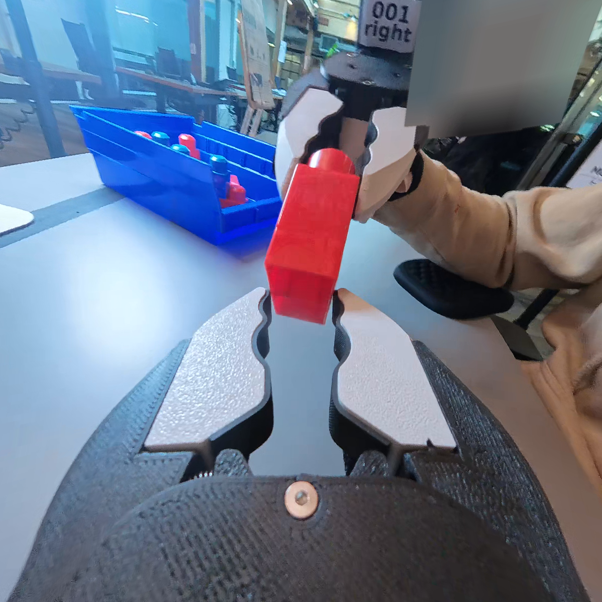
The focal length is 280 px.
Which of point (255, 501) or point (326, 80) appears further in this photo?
point (326, 80)

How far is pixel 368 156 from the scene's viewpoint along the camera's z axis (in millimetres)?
154

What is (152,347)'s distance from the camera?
0.737 feet

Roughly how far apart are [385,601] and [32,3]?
6.37m

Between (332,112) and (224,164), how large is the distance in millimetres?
318

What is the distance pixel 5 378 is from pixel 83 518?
0.666ft

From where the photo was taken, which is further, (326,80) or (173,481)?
(326,80)

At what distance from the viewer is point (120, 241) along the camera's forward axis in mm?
340

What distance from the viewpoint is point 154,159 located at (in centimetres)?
35.8

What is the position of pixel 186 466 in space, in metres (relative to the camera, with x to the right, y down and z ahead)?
(-0.024, 0.035, 0.057)

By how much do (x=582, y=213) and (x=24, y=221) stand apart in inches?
25.07

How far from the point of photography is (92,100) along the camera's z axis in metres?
3.17

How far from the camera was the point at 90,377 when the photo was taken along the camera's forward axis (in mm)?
193

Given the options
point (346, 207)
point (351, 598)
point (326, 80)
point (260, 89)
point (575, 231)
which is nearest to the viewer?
point (351, 598)

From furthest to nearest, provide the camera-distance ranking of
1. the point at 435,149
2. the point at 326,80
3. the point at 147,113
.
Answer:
1. the point at 435,149
2. the point at 147,113
3. the point at 326,80

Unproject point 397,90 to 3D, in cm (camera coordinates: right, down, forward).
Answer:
(6.1, -13.3, 17.9)

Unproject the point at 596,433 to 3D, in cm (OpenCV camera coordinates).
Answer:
(26.2, 11.8, 23.7)

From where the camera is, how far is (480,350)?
31.0cm

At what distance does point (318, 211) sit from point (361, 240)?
0.40m

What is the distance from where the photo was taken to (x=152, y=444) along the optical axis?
0.06 metres

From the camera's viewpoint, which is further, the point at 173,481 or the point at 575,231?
the point at 575,231

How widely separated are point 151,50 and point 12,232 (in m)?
5.96

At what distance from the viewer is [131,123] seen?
18.58 inches
